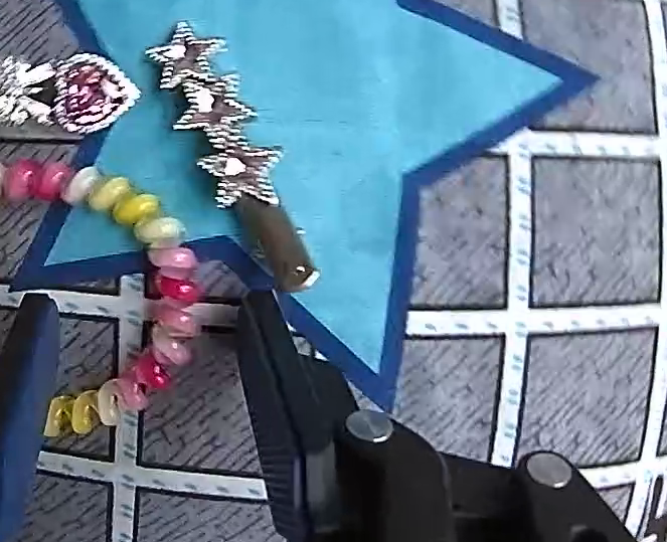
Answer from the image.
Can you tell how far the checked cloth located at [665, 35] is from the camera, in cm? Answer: around 14 centimeters
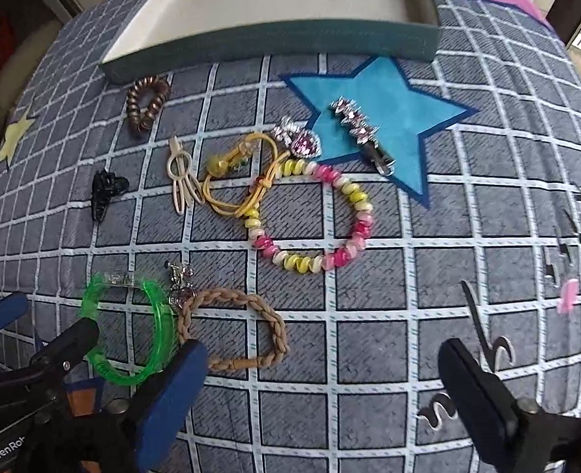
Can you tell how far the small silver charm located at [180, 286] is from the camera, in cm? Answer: around 17 centimeters
